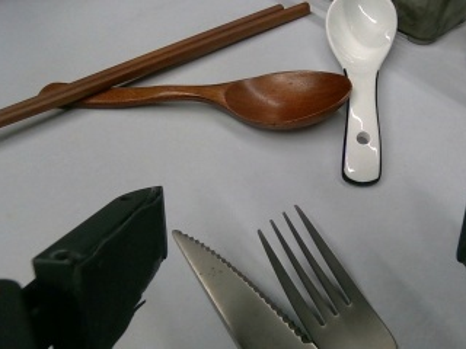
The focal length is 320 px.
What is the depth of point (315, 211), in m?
0.14
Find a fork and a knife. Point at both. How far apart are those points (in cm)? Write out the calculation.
Fork: pixel (342, 323), depth ≈ 10.8 cm
Knife: pixel (261, 329), depth ≈ 10.8 cm
Difference in the image plane ≈ 2.8 cm
Depth difference = 10.8 - 10.8 = 0.0 cm
Total distance = sqrt(difference in the image plane^2 + depth difference^2) = sqrt(2.8^2 + 0.0^2) = 2.8 cm
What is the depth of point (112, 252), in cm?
6.1
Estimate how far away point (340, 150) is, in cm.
15.3
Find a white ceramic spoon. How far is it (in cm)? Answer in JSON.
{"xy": [361, 19], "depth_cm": 19.3}
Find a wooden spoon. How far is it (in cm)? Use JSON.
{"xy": [287, 99], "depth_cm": 15.8}
